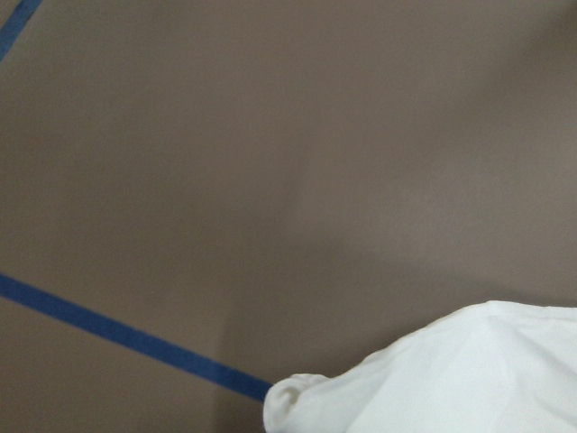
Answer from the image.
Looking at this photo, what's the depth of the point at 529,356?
0.242 m, roughly.

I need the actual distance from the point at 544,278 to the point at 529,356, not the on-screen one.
That's roughly 0.050 m.

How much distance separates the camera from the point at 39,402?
Close to 0.200 m.

